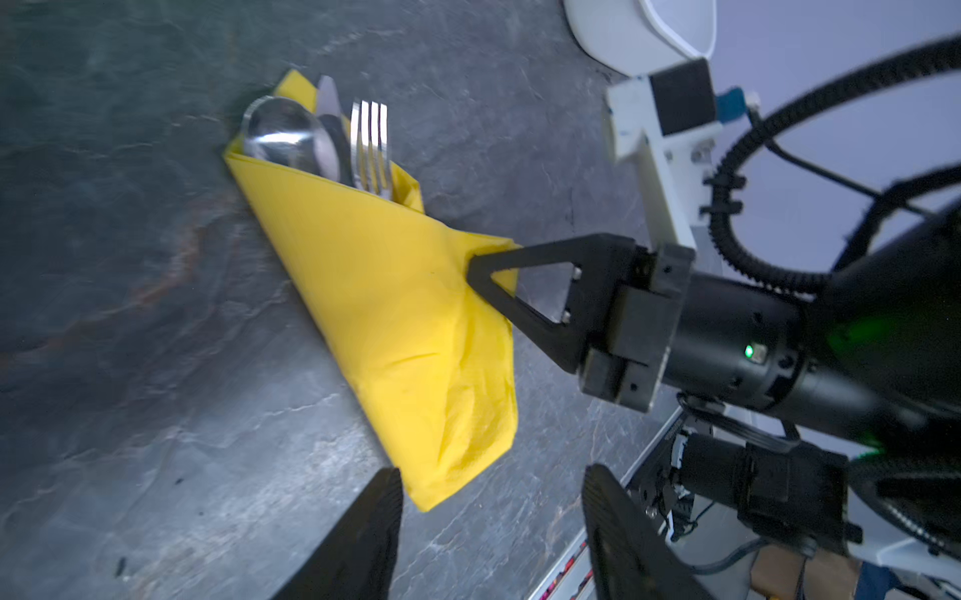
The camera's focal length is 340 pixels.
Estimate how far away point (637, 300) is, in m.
0.13
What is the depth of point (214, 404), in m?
0.14
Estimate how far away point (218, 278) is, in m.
0.14
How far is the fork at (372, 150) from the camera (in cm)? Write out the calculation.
True size ~ 1.9 cm
Endpoints: (350, 152), (388, 149)
Size in the image = sqrt((388 - 350)**2 + (152 - 149)**2) = 38 px
Depth = focal length * true size / size in the image = 340 * 1.9 / 38 = 17.0 cm
